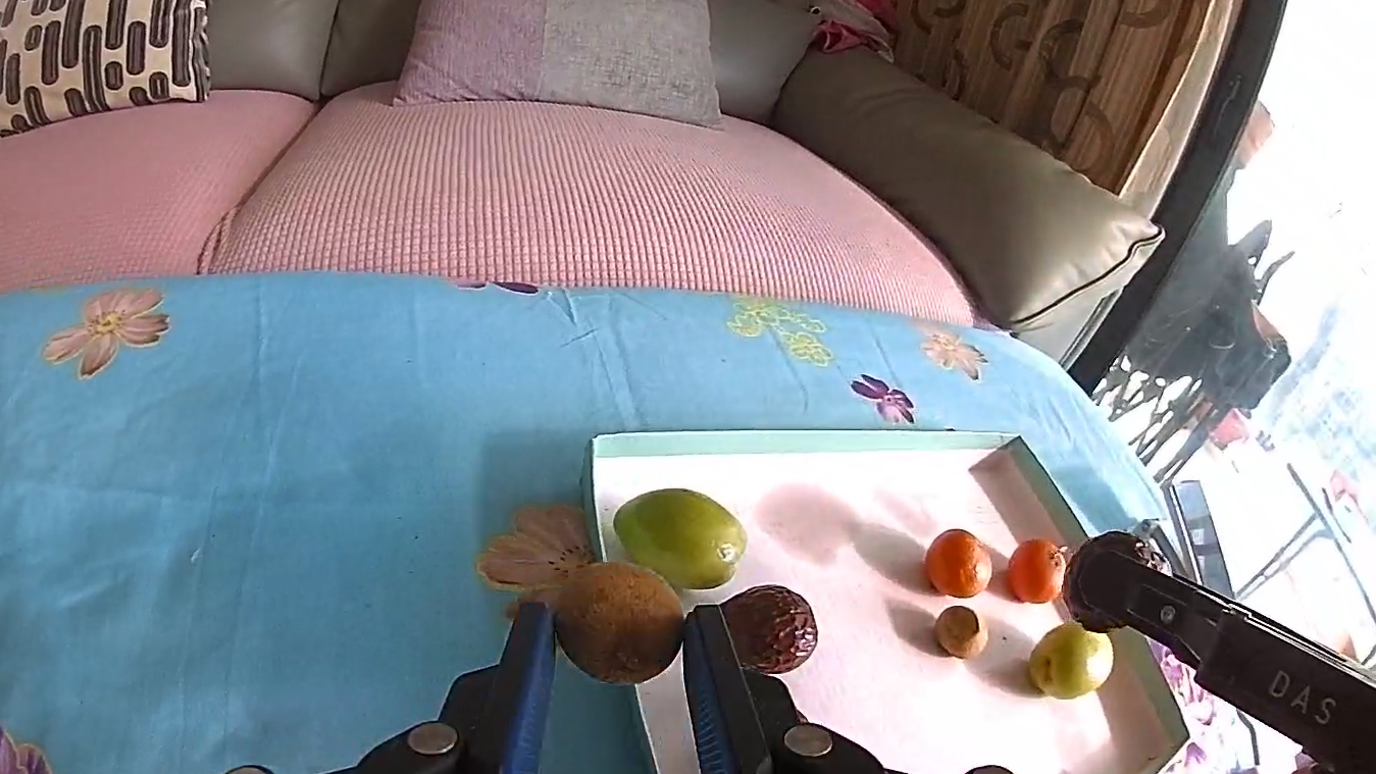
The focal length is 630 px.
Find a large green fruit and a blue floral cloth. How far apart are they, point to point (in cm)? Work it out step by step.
Large green fruit: at (680, 538), depth ≈ 23.4 cm
Blue floral cloth: at (192, 511), depth ≈ 22.5 cm
Offset in the image plane ≈ 20.6 cm
Depth offset = 23.4 - 22.5 = 0.9 cm
Total distance = √(offset in the image plane² + depth offset²) = √(20.6² + 0.9²) = 20.6 cm
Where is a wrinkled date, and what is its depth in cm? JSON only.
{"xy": [769, 630], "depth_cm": 21.5}
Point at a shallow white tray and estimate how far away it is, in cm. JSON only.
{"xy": [821, 440], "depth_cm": 30.2}
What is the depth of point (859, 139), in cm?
75.0
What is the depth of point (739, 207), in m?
0.536
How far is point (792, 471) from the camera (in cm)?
31.0
